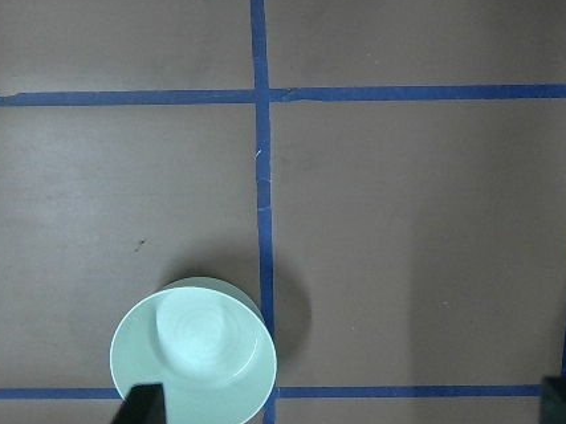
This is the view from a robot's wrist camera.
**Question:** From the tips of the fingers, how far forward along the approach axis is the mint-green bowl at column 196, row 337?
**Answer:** 0.321 meters or so.

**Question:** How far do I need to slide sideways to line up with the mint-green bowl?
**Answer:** Something like 0.100 meters to the left.

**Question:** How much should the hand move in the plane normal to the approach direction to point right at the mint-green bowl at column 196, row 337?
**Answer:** It's 0.100 meters to the left and 0.107 meters down in the gripper's frame.

